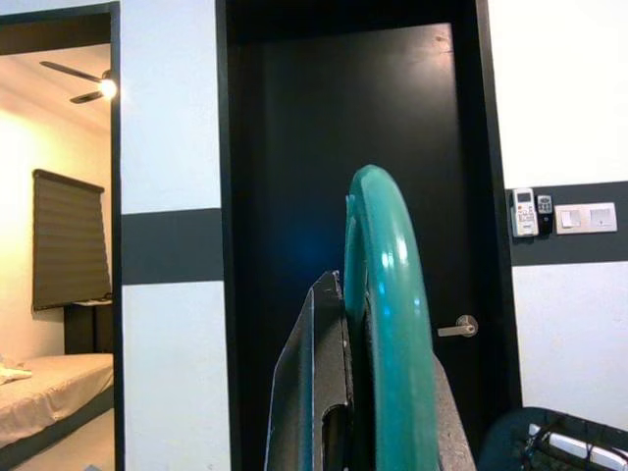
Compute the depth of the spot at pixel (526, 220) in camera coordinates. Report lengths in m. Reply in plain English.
It's 1.077 m away.
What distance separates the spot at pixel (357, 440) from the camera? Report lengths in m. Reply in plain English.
Maybe 0.066 m.
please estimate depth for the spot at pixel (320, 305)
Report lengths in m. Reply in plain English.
About 0.083 m.
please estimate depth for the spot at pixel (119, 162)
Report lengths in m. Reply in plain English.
The spot at pixel (119, 162) sits about 1.214 m away.
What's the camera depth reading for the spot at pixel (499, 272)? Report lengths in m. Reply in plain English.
The camera is 1.088 m from the spot at pixel (499, 272).
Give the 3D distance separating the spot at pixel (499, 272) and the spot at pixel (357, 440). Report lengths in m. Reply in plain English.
About 1.144 m apart.
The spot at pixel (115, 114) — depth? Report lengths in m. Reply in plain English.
Somewhere near 1.229 m.
